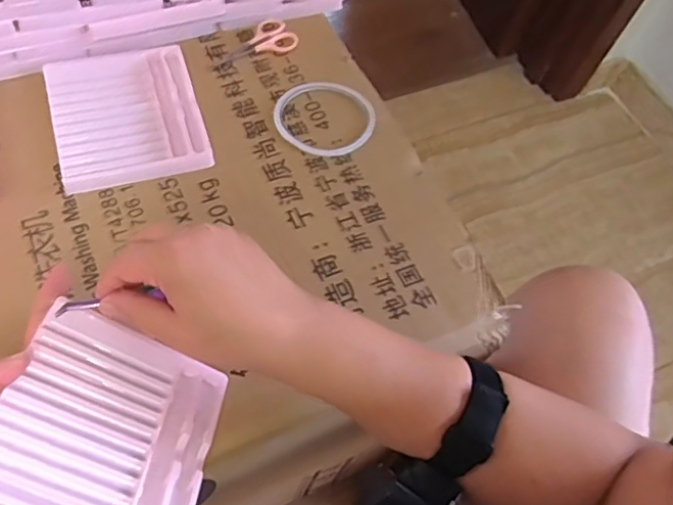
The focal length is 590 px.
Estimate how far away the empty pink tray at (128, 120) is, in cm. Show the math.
Opposite edges: (53, 131), (199, 106)
True span ≈ 13.5 cm
Span in pixels = √((199 − 53)² + (131 − 106)²) = 148 px
Depth = focal length × true span ÷ span in pixels = 590 × 13.5 ÷ 148 = 53.8 cm
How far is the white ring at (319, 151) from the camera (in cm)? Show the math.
Opposite edges: (273, 120), (376, 120)
True span ≈ 9.5 cm
Span in pixels = 376 − 273 = 103 px
Depth = focal length × true span ÷ span in pixels = 590 × 9.5 ÷ 103 = 54.4 cm
